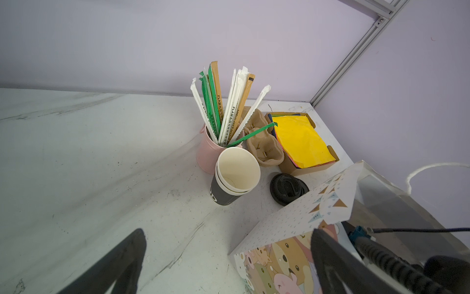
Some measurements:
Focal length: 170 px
the pink mug located at (205,155) forward offset from the jaw tips along the approach axis (inches) = 10.8
left or right from the fingertips to the pink mug located at (205,155) = left
